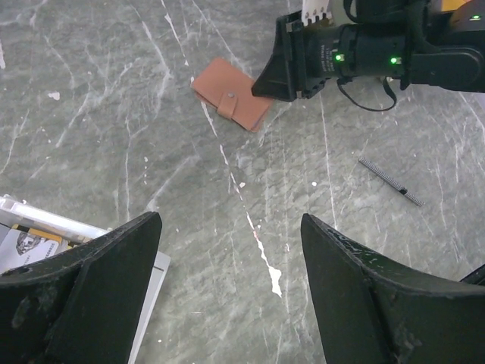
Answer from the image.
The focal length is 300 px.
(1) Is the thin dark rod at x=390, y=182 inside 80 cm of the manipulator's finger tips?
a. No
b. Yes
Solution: b
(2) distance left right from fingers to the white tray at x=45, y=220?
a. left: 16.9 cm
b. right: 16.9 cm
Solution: a
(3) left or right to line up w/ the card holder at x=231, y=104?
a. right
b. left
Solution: b
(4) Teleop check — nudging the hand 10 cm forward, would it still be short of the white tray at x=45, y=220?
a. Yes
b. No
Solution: b
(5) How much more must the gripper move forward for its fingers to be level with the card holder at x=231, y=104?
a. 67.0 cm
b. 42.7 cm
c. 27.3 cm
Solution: c
